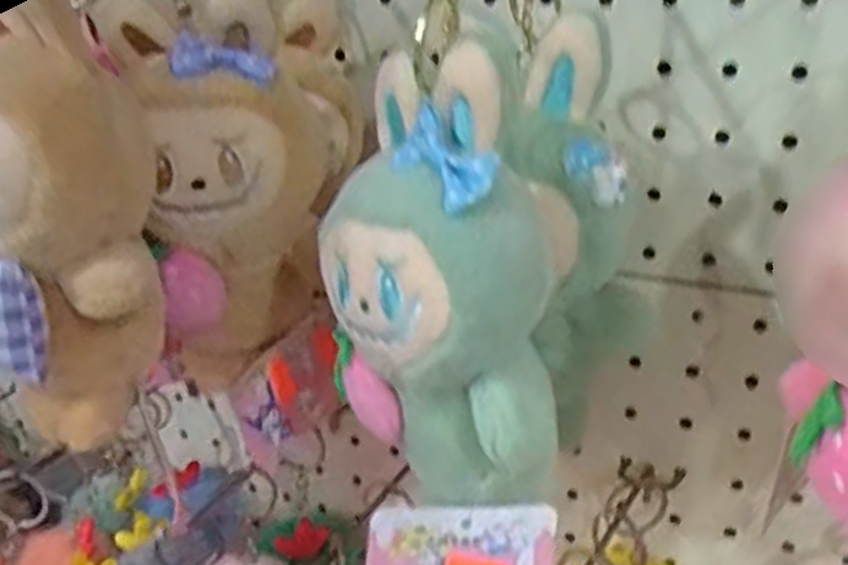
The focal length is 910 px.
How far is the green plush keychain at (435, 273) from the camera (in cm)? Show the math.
Opposite edges: (458, 40), (458, 506)
Physical size ≈ 14.8 cm
Size in pixels = 506 - 40 = 466 px
Depth = focal length * physical size / size in pixels = 910 * 14.8 / 466 = 28.9 cm
